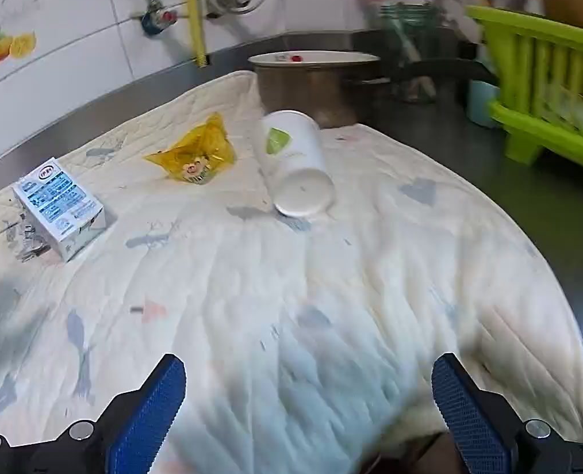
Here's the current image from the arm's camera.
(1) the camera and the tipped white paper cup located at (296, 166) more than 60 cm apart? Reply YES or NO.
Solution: NO
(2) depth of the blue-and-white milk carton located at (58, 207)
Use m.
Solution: 0.309 m or so.
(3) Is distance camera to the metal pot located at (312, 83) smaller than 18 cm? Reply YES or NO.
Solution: NO
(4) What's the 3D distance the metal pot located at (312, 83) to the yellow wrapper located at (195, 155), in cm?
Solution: 17.2 cm or so.
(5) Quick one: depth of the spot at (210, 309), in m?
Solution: Around 0.238 m.
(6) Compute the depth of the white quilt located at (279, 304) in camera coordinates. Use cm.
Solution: 23.2 cm, roughly.
